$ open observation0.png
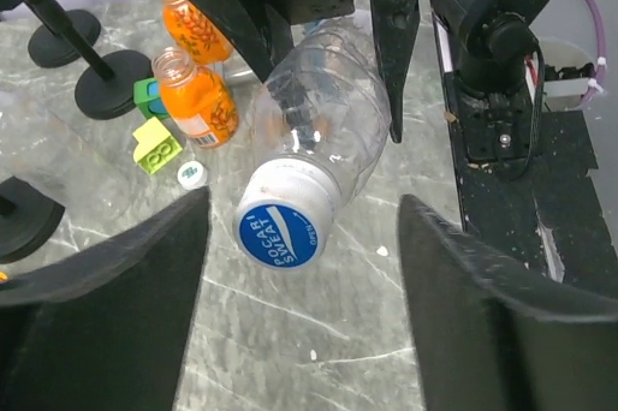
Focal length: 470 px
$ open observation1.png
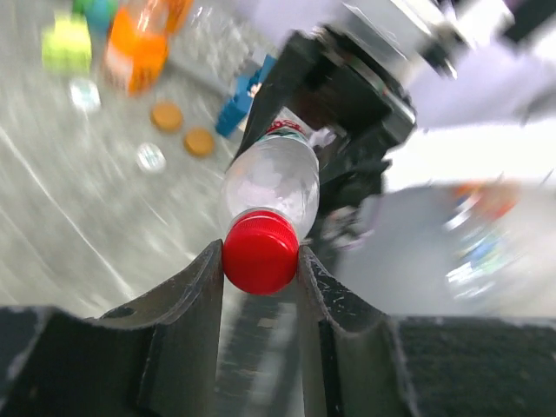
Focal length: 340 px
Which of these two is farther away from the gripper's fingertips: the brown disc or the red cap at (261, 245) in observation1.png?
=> the brown disc
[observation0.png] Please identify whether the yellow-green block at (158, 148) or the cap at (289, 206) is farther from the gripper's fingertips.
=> the yellow-green block
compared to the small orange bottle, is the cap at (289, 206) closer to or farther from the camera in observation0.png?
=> closer
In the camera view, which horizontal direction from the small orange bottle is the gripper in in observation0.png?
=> right
